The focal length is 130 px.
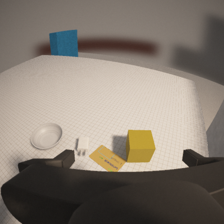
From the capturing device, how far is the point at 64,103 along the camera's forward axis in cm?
51.7

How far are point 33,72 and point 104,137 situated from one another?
32.28 inches

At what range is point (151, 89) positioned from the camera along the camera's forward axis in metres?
0.649

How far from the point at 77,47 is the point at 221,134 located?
207.8cm

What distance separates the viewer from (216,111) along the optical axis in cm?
206.9

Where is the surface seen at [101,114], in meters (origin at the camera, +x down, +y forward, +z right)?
(0.008, 0.472, -0.039)

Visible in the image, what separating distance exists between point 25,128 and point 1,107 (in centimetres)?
26.7

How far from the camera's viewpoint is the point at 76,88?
2.046ft

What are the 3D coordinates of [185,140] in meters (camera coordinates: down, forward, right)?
(0.092, 0.378, 0.238)

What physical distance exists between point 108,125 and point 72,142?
0.425 feet

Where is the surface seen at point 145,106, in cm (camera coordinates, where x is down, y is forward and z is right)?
(-2.2, 52.0, 13.7)

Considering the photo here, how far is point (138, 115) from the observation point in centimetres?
47.3

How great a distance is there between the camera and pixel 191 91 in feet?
2.171

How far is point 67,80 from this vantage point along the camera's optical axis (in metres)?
0.699

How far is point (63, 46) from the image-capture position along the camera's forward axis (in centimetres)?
157.0

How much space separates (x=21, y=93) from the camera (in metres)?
0.580

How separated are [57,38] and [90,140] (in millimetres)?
1593
